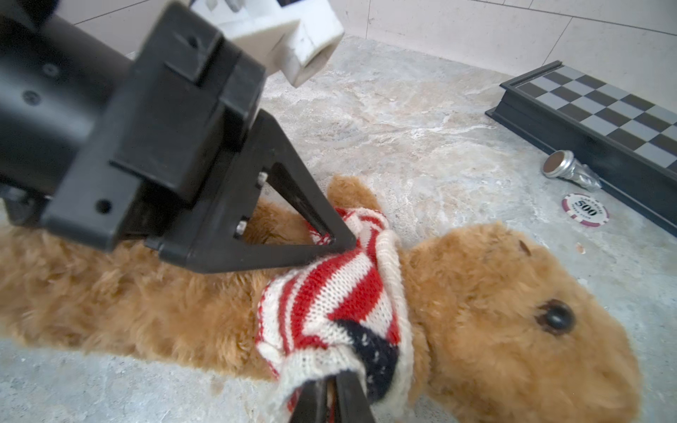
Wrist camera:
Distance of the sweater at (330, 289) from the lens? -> The sweater at (330, 289) sits about 10.3 cm away.
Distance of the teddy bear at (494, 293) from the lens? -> The teddy bear at (494, 293) sits about 13.5 cm away.
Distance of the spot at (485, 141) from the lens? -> The spot at (485, 141) sits about 31.5 cm away.
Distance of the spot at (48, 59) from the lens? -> The spot at (48, 59) sits about 6.8 cm away.
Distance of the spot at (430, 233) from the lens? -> The spot at (430, 233) sits about 24.1 cm away.
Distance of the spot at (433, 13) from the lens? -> The spot at (433, 13) sits about 44.1 cm away.
